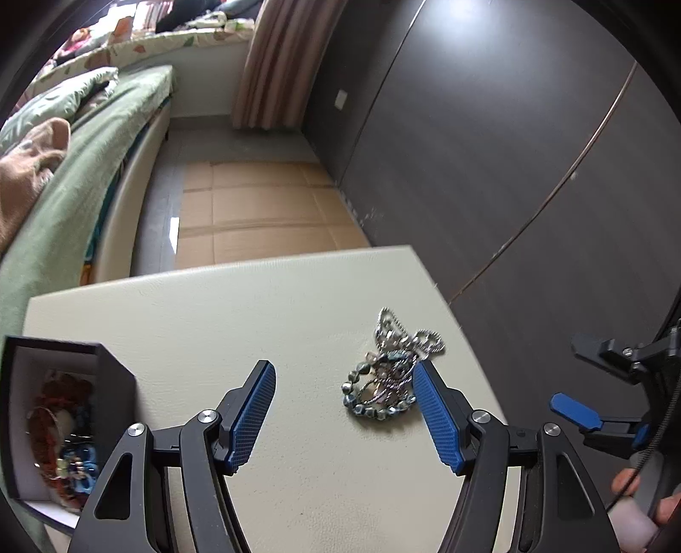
* **nearer to lens (the cream table at (238,306) / the surface at (376,86)):** the cream table at (238,306)
* **Distance (the cream table at (238,306), the surface at (216,272)):** 4.1 cm
* **estimated 3D distance, the surface at (533,248) to the dark wall at (490,149):** 25.3 cm
* **the surface at (216,272) distance from lens:** 20.7 cm
* **the dark wall at (490,149) z distance from camera:** 47.5 cm
* **the surface at (533,248) distance to camera:** 43.9 cm
* **distant one of the surface at (500,418), the surface at (475,206):** the surface at (475,206)
* **the surface at (518,415) depth (from camera):** 49.0 cm
